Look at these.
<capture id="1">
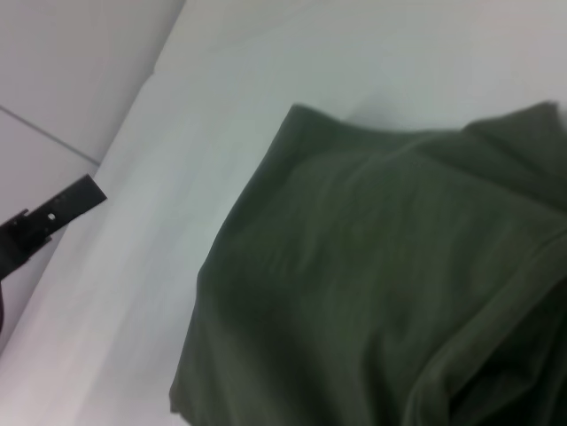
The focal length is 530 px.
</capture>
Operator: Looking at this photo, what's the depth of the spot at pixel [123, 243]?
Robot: 61.7 centimeters.
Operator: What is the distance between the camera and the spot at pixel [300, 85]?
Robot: 47.9 centimeters.
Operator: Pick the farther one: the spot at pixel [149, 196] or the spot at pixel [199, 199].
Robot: The spot at pixel [149, 196].
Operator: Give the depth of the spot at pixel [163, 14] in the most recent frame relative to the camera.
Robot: 89.5 centimeters.
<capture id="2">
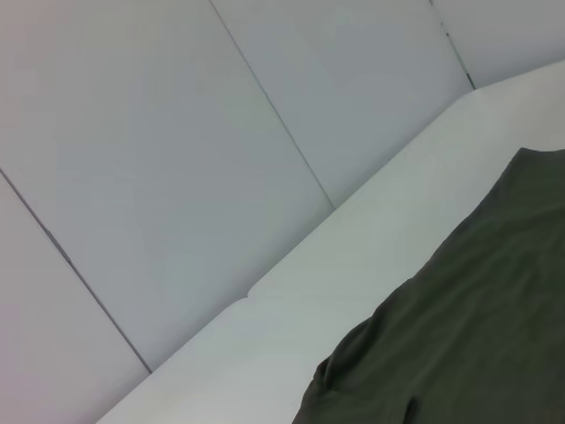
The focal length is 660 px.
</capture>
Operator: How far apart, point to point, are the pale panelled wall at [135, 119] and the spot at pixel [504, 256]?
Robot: 51.6 centimeters.
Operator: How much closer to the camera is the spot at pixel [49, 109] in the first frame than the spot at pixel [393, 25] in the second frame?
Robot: 33.3 centimeters.
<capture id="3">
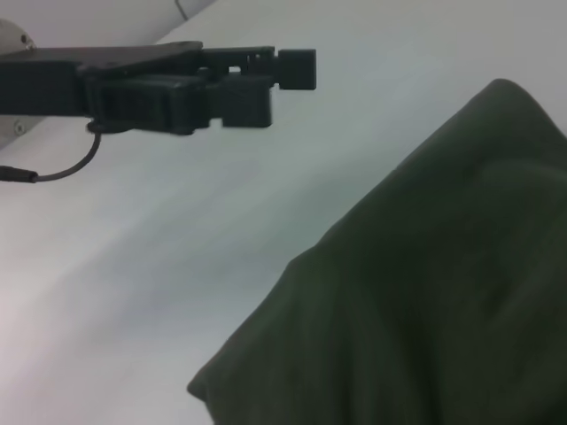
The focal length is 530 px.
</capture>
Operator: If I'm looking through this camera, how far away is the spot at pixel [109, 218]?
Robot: 44.5 centimeters.
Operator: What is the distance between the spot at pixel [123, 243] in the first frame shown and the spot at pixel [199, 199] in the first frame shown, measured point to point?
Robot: 14.4 centimeters.
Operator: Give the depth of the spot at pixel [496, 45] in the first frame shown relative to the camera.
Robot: 32.7 centimeters.
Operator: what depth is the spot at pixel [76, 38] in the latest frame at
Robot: 67.2 centimeters.
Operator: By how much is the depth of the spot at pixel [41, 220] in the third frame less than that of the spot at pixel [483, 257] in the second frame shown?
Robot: 12.2 centimeters.
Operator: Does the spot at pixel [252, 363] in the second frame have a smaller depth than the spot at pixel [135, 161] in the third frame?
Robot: No.
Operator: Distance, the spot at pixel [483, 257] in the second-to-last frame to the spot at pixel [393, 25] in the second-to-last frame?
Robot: 62.8 centimeters.
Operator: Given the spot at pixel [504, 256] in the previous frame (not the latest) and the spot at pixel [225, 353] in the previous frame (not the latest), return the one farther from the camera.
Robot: The spot at pixel [225, 353] in the previous frame (not the latest).
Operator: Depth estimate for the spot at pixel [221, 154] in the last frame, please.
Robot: 44.2 centimeters.
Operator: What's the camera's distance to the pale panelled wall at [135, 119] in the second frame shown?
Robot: 88.3 centimeters.
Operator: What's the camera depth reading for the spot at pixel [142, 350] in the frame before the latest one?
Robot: 87.6 centimeters.
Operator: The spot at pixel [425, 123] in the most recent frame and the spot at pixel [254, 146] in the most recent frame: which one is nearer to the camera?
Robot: The spot at pixel [425, 123] in the most recent frame.
